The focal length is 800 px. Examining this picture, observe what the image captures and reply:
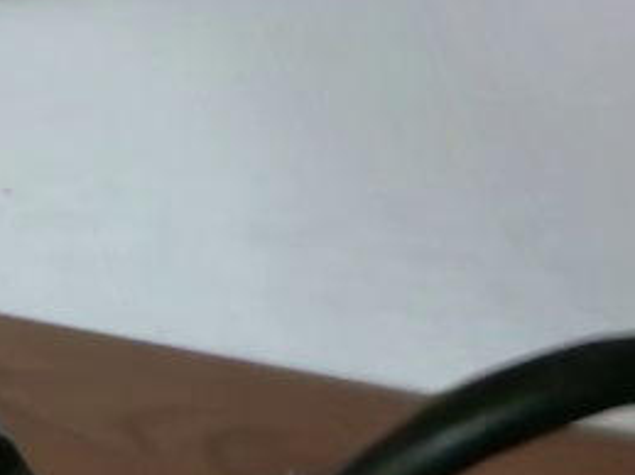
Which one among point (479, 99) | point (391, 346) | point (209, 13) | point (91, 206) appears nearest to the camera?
point (479, 99)

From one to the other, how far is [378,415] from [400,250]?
0.461 feet

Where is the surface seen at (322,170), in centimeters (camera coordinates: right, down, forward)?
(0.2, -5.0, 59.8)

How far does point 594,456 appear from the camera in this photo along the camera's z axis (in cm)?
57.9

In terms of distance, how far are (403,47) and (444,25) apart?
0.03 metres

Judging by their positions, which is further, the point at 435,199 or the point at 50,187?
the point at 50,187

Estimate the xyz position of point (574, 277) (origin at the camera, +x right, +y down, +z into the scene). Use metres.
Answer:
(0.176, 0.029, 0.565)

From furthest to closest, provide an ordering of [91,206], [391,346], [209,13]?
[91,206], [391,346], [209,13]

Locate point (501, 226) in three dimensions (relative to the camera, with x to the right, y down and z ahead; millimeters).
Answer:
(126, -7, 565)

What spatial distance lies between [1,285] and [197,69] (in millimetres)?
404

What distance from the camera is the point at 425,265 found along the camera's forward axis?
2.001 ft

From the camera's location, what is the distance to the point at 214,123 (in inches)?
24.13

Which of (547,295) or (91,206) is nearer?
(547,295)

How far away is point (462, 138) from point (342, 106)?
8.5 cm

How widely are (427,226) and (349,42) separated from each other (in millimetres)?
145

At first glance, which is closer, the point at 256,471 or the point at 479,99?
the point at 479,99

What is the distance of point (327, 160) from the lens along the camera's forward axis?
59.2cm

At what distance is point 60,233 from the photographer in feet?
2.50

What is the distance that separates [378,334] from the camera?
26.24 inches

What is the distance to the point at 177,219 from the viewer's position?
683mm

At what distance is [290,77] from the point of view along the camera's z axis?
22.24 inches

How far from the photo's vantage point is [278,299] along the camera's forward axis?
69.1 cm

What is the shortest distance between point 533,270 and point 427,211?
8.4cm
